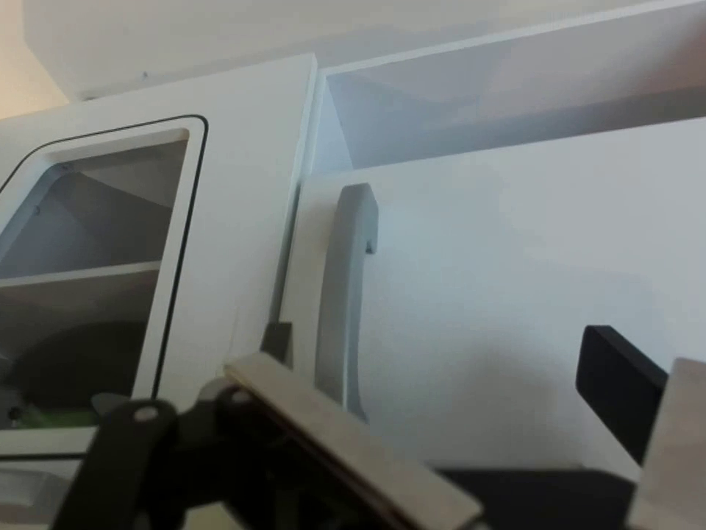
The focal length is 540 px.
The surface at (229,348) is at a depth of 216mm.
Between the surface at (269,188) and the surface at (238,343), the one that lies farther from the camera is the surface at (269,188).
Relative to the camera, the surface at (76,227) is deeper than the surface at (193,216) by 66mm.
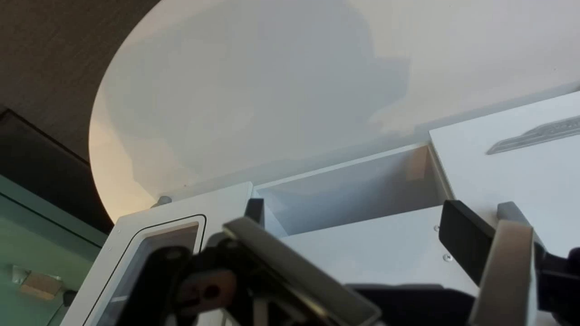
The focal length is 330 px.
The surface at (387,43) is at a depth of 398mm.
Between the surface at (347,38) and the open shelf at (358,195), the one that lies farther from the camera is the open shelf at (358,195).
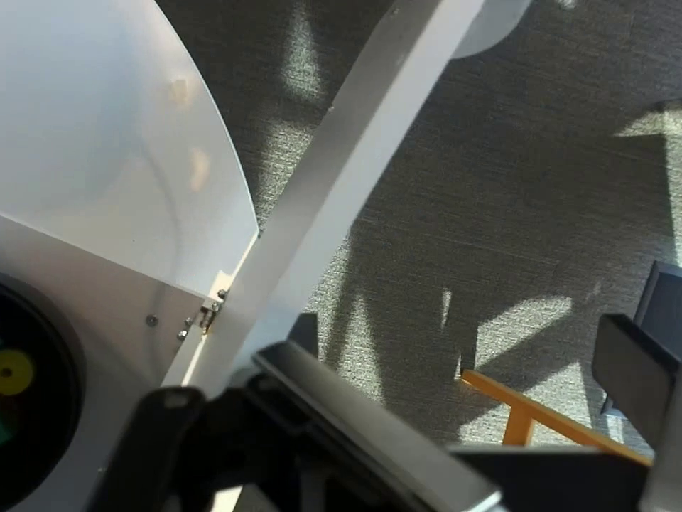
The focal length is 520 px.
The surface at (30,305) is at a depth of 336mm.
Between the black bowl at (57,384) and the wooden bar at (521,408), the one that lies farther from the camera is the wooden bar.
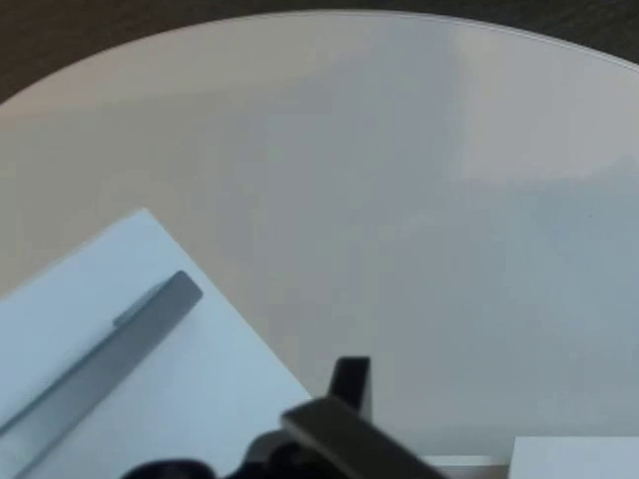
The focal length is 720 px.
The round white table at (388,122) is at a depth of 431mm.
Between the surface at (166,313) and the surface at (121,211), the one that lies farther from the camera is the surface at (121,211).
